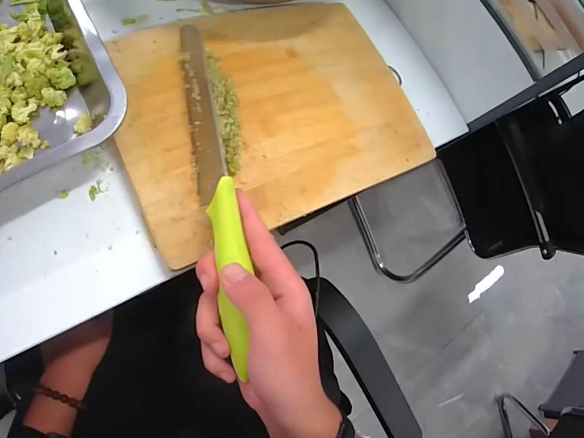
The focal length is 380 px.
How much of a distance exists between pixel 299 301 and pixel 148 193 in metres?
0.141

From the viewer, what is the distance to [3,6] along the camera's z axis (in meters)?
0.273

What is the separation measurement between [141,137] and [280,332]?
0.190 meters

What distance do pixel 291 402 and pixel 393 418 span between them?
292mm

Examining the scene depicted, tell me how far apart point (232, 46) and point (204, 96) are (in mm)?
95

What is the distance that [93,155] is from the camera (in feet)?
0.921

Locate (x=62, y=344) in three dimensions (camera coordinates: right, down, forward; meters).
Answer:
(-0.255, 0.141, 0.353)

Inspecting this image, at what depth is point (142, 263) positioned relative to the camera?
276 millimetres

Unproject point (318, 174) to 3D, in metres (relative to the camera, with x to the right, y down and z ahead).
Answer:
(0.024, -0.039, 0.336)

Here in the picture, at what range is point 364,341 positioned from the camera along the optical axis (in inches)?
17.40

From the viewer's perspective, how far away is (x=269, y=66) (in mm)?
346

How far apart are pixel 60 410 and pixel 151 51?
36.8 centimetres

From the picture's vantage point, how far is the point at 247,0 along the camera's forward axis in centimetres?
38.4

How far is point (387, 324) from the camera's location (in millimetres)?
1260

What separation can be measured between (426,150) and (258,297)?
0.283 meters

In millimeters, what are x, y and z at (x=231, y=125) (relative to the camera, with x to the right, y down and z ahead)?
(-48, -78, 304)

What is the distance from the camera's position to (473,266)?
4.744 feet

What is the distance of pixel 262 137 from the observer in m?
0.324

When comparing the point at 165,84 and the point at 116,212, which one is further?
the point at 165,84
